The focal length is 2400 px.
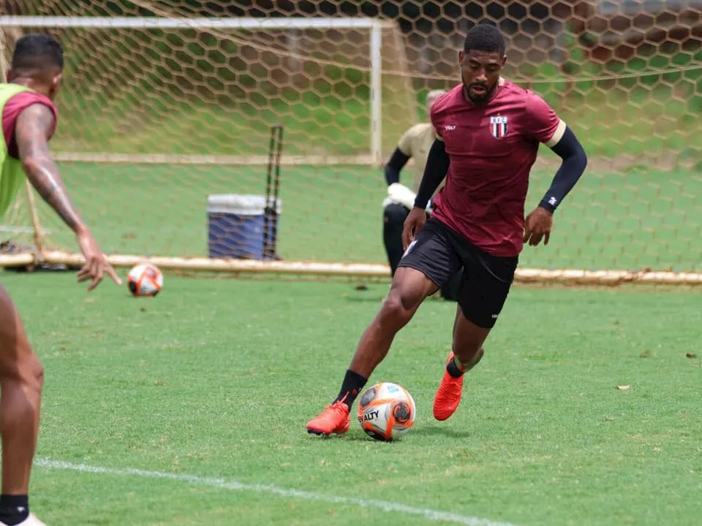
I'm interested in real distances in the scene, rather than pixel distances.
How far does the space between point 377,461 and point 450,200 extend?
1.96m

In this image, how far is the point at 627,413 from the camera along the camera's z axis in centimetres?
1250

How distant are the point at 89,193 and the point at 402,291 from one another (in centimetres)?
2580

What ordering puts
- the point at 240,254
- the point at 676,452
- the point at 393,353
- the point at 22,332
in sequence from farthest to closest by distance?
the point at 240,254
the point at 393,353
the point at 676,452
the point at 22,332

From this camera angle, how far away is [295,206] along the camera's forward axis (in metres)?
33.6

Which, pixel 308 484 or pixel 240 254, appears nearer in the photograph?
pixel 308 484

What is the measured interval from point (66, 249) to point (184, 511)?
18.1 m

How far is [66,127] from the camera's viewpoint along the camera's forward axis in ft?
108

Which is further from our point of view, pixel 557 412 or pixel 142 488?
pixel 557 412

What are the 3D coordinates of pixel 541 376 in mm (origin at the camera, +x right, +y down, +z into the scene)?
(1157, 690, 14586)

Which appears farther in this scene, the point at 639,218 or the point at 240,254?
the point at 639,218

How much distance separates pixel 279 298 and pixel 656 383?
7905mm

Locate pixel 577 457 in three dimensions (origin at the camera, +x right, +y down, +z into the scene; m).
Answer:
(1.01, 0.87, 10.67)

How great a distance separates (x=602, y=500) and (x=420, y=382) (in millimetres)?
5083

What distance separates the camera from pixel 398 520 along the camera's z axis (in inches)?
346

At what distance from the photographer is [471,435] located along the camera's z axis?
11633mm

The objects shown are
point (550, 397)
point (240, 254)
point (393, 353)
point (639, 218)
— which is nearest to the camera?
point (550, 397)

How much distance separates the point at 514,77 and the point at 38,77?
82.8 feet

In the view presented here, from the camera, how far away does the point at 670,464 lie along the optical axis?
1040 cm

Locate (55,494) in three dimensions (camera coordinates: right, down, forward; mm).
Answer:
(-1180, 926, 9635)

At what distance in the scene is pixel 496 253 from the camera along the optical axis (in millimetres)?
11936

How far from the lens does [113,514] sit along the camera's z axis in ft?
29.7

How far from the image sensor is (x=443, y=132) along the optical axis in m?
12.0
